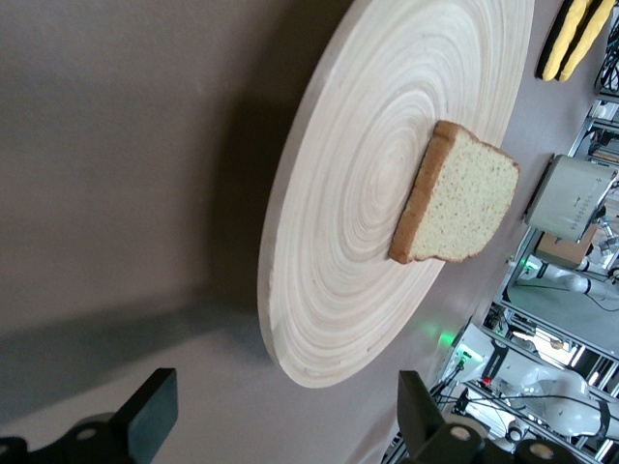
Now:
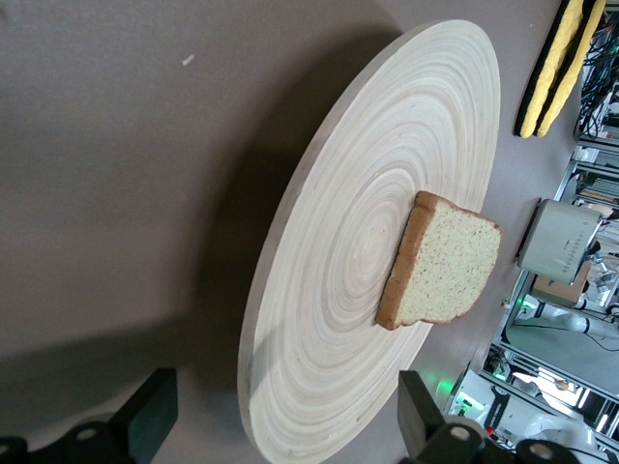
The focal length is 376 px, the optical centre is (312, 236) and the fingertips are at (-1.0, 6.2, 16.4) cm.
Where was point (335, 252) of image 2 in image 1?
[352, 175]
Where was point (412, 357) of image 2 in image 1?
[421, 296]
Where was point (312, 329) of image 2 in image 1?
[328, 253]
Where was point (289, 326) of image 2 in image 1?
[307, 245]
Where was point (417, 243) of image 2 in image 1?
[434, 174]
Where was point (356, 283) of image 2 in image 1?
[372, 212]
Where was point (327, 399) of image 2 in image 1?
[340, 327]
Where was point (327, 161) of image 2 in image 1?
[349, 63]
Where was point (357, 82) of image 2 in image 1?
out of view
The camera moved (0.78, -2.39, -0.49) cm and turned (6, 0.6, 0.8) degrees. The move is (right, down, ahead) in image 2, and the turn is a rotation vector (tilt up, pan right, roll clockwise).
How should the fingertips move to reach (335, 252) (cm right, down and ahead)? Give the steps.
Match in image 1: (352, 175)
Lens distortion: small
Corrected for the turn = (352, 175) rotated by (-6, -0.6, -0.8) degrees = (347, 214)
Shift in y = 214 - 252 = -38 px
Pixels from centre = 214 - 236 = -22 px
Depth = (focal length * move down - pixels from centre * move ahead) / shift = (376 * (-2.39) - (-22) * (-0.49)) / (-38) = (-898.64 - 10.78) / (-38) = -909.42 / (-38) = 23.9 cm
Right of the camera = (x - centre x) * depth / focal length = (335 - 312) * 23.9 / 376 = 1.5 cm
Down from the camera = (y - centre y) * depth / focal length = (252 - 236) * 23.9 / 376 = 1.0 cm
Offset = (right, down, depth) - fingertips = (1.5, 1.0, 23.9) - (-1.0, 6.2, 16.4) = (2.5, -5.2, 7.5) cm
If I closed now, would that point be between the fingertips? no
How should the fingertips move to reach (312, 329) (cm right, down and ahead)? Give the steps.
Match in image 1: (328, 253)
Lens distortion: small
Corrected for the turn = (328, 253) rotated by (-6, -0.6, -0.8) degrees = (325, 293)
Shift in y = 293 - 329 = -36 px
Pixels from centre = 293 - 236 = 57 px
Depth = (focal length * move down - pixels from centre * move ahead) / shift = (376 * (-2.39) - 57 * (-0.49)) / (-36) = (-898.64 - (-27.93)) / (-36) = -870.71 / (-36) = 24.2 cm
Right of the camera = (x - centre x) * depth / focal length = (312 - 312) * 24.2 / 376 = 0.0 cm
Down from the camera = (y - centre y) * depth / focal length = (329 - 236) * 24.2 / 376 = 6.0 cm
Offset = (right, down, depth) - fingertips = (0.0, 6.0, 24.2) - (-1.0, 6.2, 16.4) = (1.0, -0.2, 7.8) cm
If I closed now, would that point be between the fingertips? no
